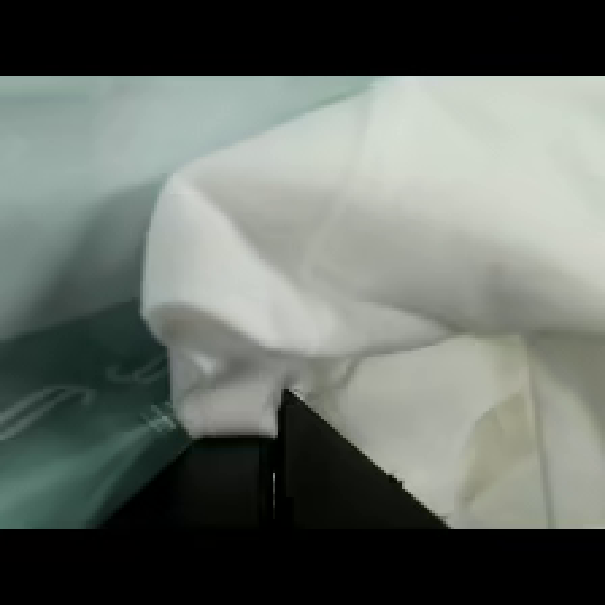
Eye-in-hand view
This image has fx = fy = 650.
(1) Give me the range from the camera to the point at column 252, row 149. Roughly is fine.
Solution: 0.14 m.
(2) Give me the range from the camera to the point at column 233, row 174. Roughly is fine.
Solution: 0.13 m.
